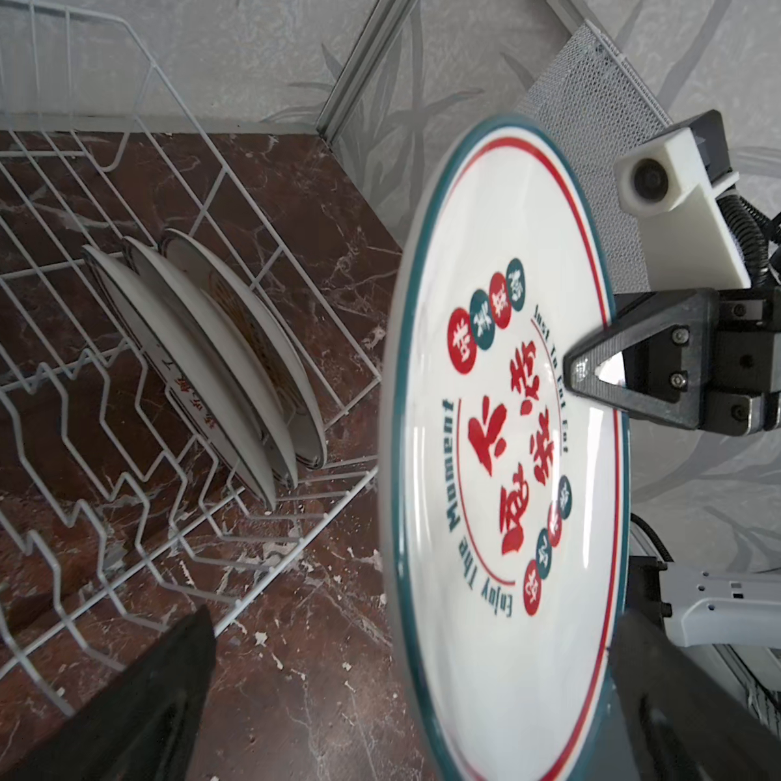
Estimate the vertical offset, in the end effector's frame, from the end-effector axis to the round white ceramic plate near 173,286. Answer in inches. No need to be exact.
up 1 inch
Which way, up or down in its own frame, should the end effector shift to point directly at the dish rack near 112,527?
down
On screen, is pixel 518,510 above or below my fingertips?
above
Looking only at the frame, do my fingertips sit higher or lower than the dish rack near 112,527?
lower
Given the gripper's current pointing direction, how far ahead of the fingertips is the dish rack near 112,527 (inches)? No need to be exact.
about 7 inches
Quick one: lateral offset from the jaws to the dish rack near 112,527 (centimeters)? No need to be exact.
left 22 centimeters
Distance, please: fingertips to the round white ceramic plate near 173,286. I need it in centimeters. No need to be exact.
about 22 centimeters
